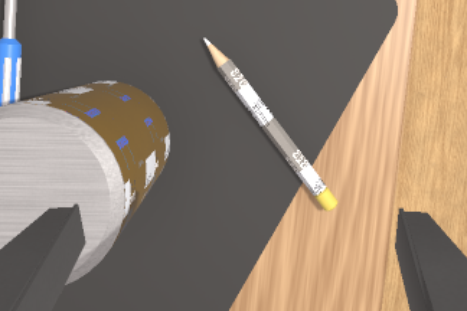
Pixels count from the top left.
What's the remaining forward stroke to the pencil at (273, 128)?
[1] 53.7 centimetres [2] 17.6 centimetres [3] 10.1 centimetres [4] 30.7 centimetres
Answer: 2
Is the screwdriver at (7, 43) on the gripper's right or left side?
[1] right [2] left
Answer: 2
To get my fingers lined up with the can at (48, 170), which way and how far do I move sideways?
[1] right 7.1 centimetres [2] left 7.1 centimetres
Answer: 2
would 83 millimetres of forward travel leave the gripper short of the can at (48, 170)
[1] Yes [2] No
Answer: 2
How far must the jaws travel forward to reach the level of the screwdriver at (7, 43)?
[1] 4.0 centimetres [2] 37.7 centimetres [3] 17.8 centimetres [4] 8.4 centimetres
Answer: 3
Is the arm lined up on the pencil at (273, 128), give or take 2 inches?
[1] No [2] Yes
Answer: 1
